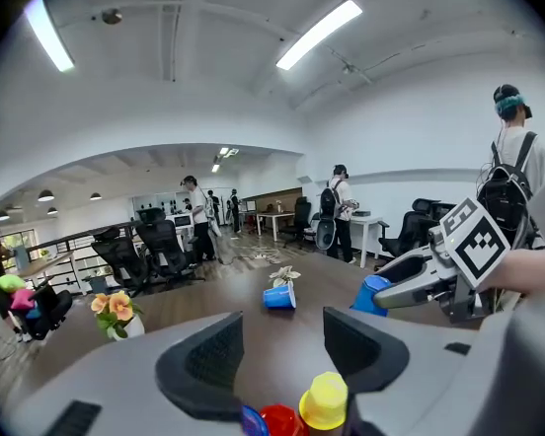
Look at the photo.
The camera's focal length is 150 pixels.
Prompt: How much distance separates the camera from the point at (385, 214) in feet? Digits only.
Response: 6.6

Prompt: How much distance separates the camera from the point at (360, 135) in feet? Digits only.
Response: 6.9

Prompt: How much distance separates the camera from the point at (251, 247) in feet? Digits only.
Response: 11.6

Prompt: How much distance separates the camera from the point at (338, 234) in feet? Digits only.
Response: 6.7

